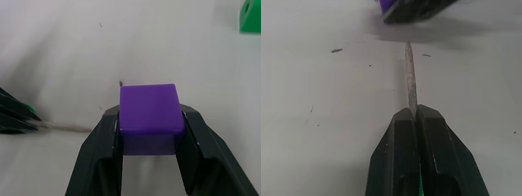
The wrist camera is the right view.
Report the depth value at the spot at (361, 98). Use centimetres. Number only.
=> 11.7
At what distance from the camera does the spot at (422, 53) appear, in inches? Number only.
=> 5.3
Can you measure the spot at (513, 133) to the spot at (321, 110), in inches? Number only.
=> 4.2
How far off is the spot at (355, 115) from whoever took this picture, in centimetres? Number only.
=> 11.1
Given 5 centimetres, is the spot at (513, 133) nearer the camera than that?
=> No
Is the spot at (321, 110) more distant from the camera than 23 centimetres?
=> No
